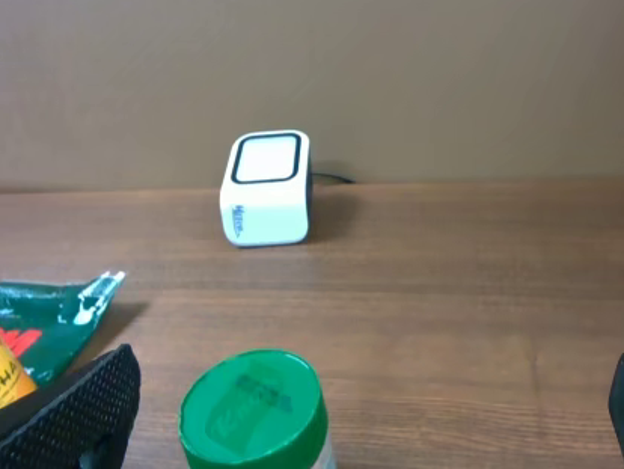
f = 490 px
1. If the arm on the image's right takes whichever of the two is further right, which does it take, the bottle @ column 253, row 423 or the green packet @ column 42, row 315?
The bottle
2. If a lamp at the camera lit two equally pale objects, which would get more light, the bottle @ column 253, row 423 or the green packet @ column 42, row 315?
The bottle
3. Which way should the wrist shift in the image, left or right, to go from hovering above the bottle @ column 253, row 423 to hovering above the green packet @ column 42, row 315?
Left
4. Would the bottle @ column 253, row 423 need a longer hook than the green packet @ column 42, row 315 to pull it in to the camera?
No
